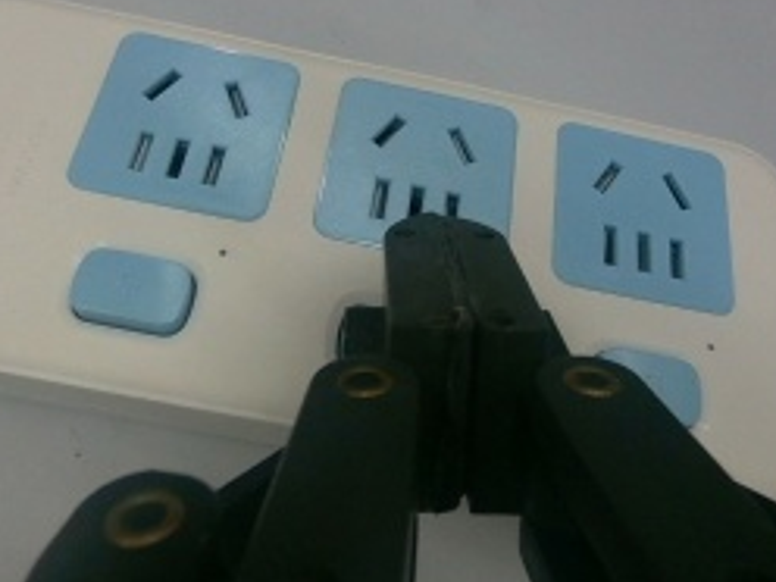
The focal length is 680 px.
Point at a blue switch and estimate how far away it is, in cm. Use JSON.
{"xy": [132, 292], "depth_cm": 10.5}
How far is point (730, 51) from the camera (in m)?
0.188
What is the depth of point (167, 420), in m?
0.112
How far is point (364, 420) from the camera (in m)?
0.065
